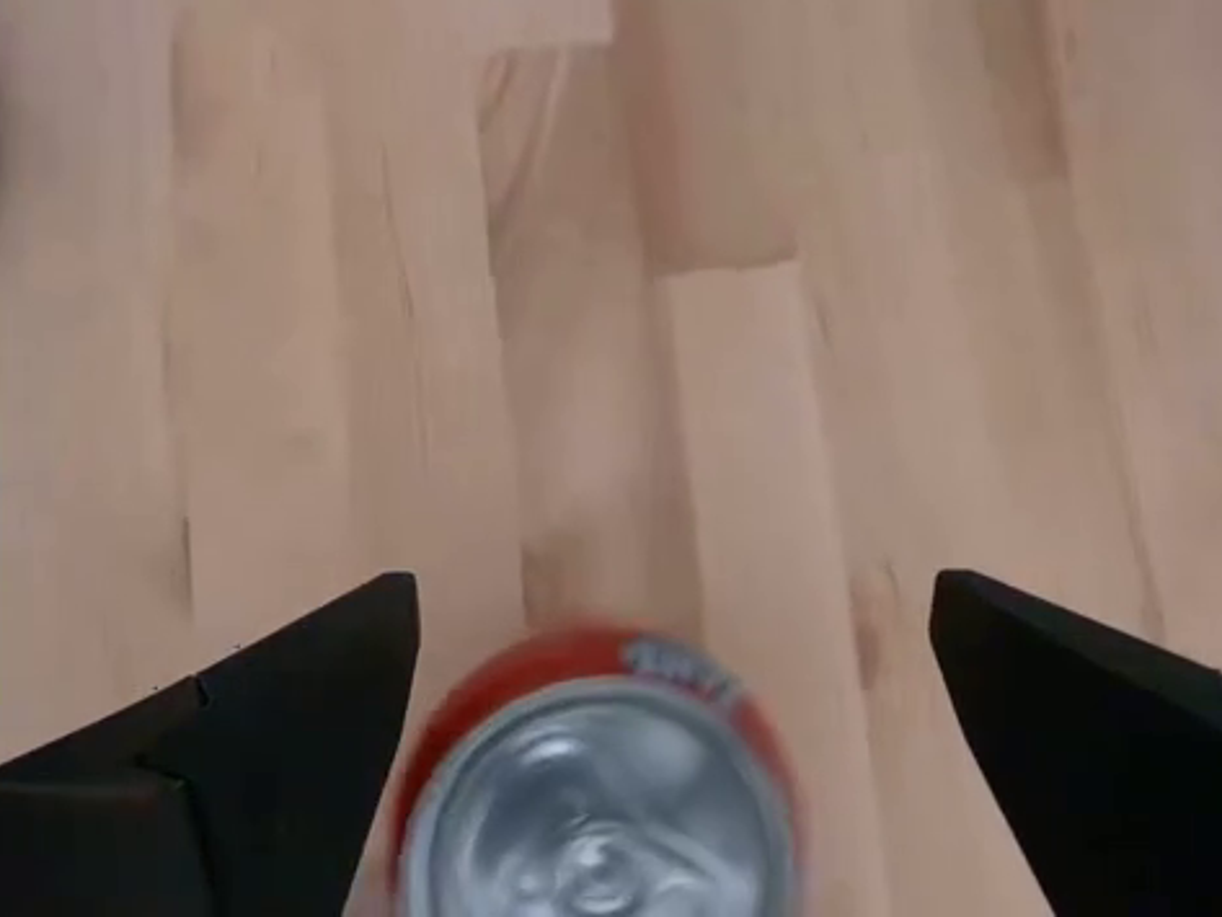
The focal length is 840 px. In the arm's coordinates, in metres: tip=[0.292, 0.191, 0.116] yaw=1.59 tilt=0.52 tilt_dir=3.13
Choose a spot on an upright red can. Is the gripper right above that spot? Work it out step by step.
Upright red can: at (592, 794)
Going straight down, the gripper lands at: (635, 597)
Error right in the image ≈ -0.012 m
Error up in the image ≈ -0.026 m
Image right, in the arm's axes = (cos(yaw), sin(yaw)) = (cos(1.59), sin(1.59)) = (-0.019, 1.000)
Image up, in the arm's axes = (-sin(yaw), cos(yaw)) = (-1.000, -0.019)
Move = error right × image right + error up × image up = -0.012 × (-0.019, 1.000) + (-0.026) × (-1.000, -0.019) = (0.026, -0.012) m
Target = tip + move = (0.292, 0.191) + (0.026, -0.012) = (0.318, 0.179) m
Distance to move = √(0.026² + (-0.012)²) = 0.029 m
Lined up (within 0.02 m)? 0.029 ≥ 0.02, so no
